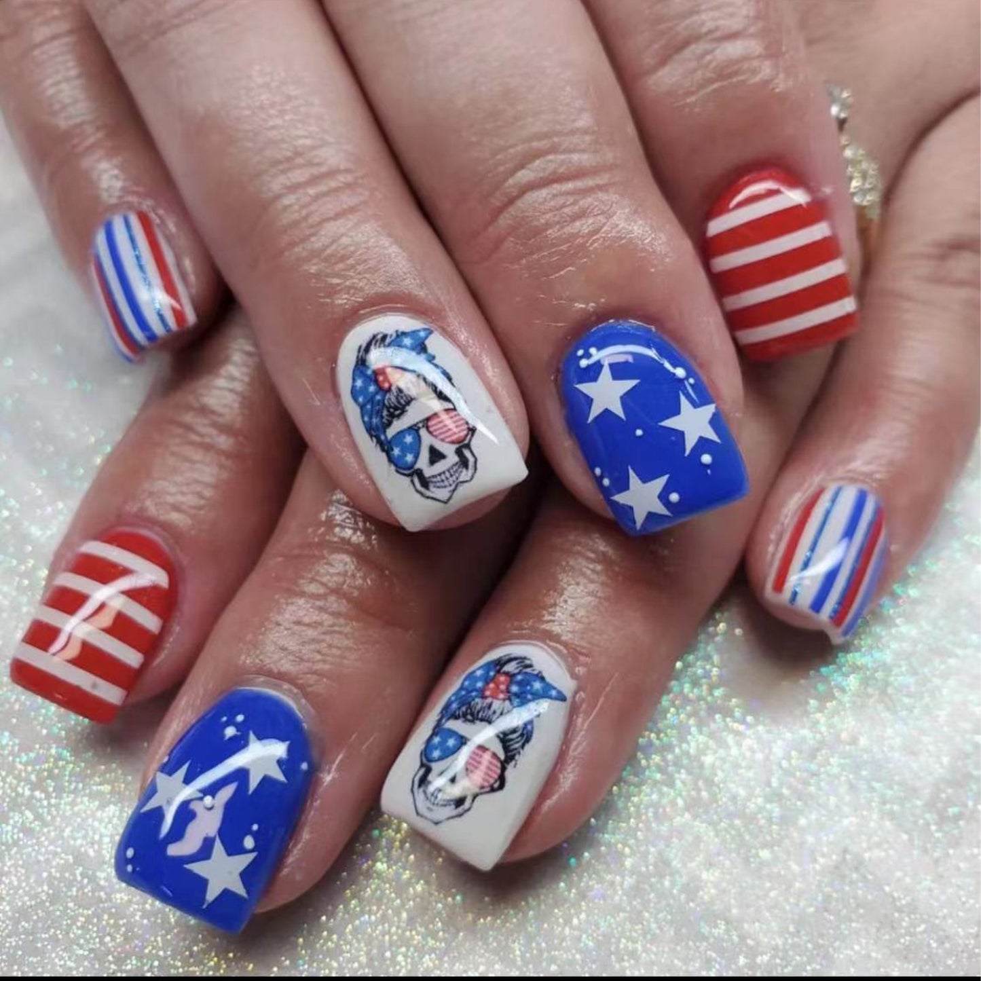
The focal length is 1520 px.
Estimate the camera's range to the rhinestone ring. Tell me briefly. From the lens, the rhinestone ring is about 12.9 cm away.
